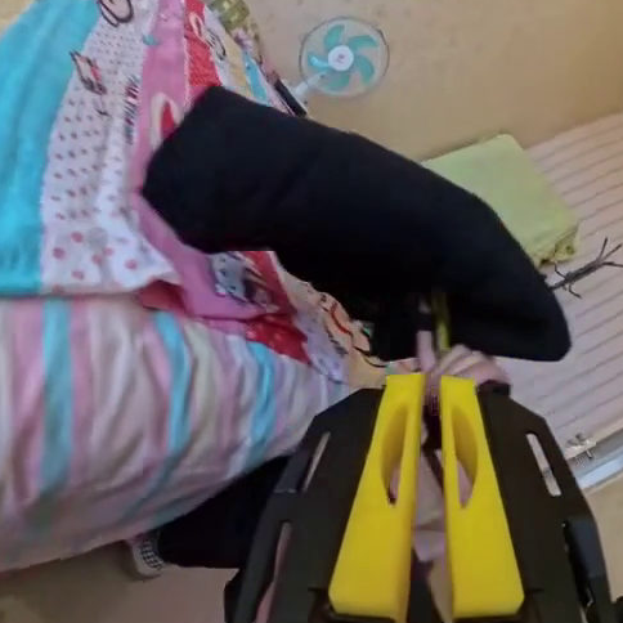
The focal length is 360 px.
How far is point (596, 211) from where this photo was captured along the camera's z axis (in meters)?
2.499

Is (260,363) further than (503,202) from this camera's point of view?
No

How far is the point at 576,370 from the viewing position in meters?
2.291

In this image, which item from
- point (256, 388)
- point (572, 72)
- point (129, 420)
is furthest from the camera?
point (572, 72)

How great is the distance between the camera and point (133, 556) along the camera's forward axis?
2.405 feet

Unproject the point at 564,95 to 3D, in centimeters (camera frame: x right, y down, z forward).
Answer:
(196.3, -204.6, 239.4)

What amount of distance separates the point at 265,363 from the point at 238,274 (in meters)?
0.128

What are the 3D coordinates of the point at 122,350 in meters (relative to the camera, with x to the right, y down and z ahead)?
(-0.144, 0.023, 0.265)

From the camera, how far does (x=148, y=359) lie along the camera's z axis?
0.286 metres

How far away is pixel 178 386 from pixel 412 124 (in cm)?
278.5

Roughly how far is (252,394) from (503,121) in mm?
3259

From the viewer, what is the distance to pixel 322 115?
2.284 m

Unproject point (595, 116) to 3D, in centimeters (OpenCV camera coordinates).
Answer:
(255.1, -215.4, 262.6)

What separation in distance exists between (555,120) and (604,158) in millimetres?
613

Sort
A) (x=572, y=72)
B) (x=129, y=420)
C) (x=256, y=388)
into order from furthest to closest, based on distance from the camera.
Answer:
(x=572, y=72) → (x=256, y=388) → (x=129, y=420)

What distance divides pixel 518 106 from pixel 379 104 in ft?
4.074

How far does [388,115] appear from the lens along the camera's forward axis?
2.418 m

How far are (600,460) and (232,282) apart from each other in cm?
225.9

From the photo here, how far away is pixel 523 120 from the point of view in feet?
8.628

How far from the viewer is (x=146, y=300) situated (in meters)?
0.327

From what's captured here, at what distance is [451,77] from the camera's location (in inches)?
86.87

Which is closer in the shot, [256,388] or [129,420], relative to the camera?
[129,420]
